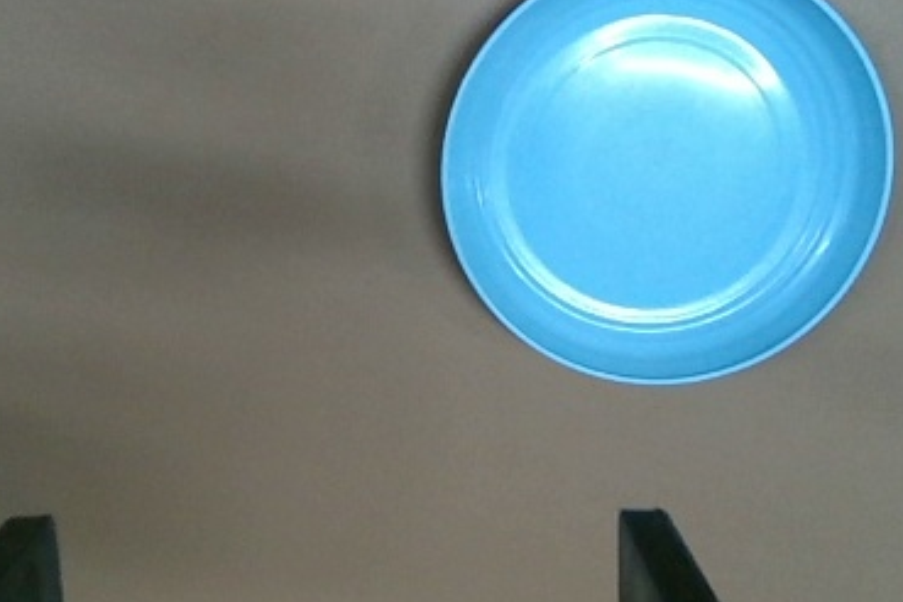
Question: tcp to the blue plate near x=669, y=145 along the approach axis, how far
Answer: about 0.274m

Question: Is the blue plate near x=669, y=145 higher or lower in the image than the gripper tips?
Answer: higher

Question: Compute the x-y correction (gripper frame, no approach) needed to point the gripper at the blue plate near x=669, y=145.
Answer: 0.134m to the right / 0.044m up

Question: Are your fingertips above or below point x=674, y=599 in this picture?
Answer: above

